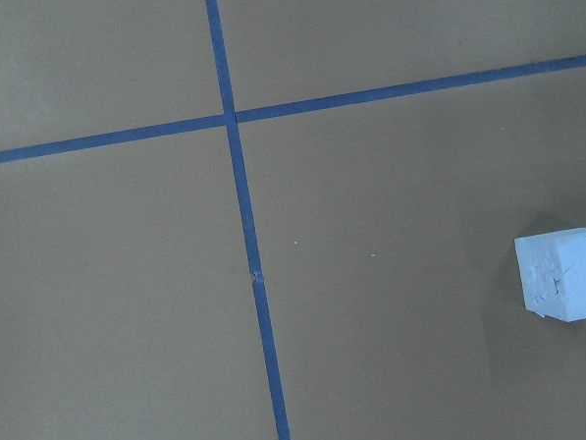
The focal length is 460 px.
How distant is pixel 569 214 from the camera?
15.26 inches

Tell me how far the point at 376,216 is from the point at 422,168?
57 millimetres

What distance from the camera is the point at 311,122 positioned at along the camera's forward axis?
0.393 m

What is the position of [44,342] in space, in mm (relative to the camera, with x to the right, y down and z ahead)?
(-207, 102, 380)

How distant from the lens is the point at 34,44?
39.6 cm

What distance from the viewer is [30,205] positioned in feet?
1.269

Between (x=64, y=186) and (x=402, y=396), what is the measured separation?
1.098 feet

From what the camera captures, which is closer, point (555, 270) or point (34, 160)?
point (555, 270)

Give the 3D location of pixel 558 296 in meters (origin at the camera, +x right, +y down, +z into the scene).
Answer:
(0.195, 0.056, 0.334)

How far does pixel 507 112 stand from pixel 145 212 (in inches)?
12.67

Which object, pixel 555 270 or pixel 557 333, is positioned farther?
pixel 557 333

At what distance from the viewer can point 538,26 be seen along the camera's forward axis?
1.307ft

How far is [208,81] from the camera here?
0.394 m

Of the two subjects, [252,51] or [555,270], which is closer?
[555,270]

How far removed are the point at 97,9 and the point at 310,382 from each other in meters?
0.369

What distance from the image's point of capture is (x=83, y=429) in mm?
375

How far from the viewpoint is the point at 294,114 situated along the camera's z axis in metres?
0.393

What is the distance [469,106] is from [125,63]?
0.983 ft

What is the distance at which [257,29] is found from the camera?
15.66 inches

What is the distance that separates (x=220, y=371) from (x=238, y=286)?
72 mm

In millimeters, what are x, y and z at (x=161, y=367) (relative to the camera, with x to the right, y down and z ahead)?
(-109, 123, 379)
